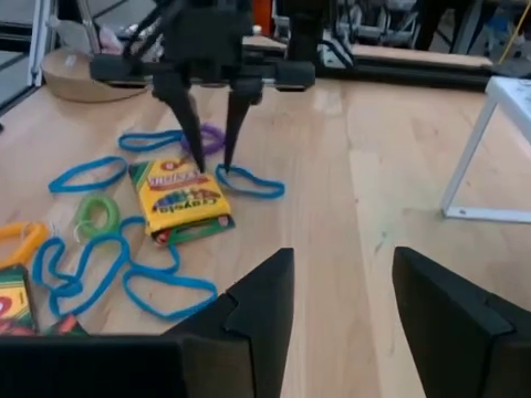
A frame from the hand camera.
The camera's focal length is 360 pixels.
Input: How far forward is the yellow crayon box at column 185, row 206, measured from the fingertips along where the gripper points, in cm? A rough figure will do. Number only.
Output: 19
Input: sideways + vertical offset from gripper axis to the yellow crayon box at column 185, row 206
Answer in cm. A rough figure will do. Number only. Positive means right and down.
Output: (-12, 6)
